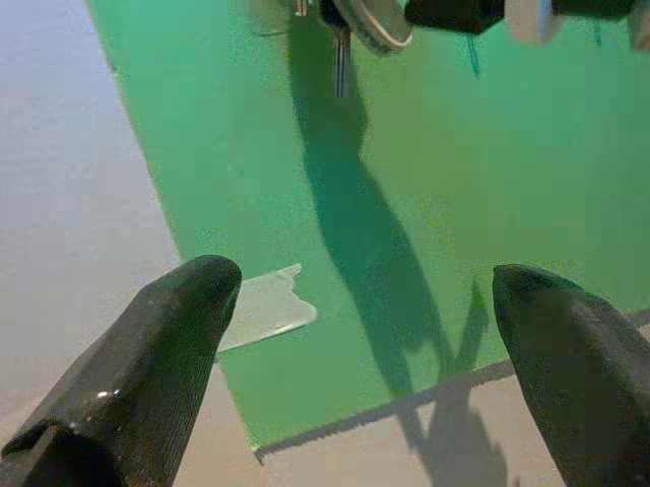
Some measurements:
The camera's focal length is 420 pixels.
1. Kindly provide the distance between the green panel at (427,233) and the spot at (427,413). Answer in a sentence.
The spot at (427,413) lies at a distance from the green panel at (427,233) of about 6 inches.
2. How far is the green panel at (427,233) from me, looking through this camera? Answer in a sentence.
Measured from the camera, the green panel at (427,233) is 11 inches away.
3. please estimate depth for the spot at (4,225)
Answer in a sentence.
In camera coordinates, the spot at (4,225) has a depth of 9 inches.
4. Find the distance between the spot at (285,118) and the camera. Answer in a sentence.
The spot at (285,118) has a depth from the camera of 9 inches.
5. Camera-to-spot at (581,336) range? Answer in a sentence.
Measured from the camera, the spot at (581,336) is 3 inches away.
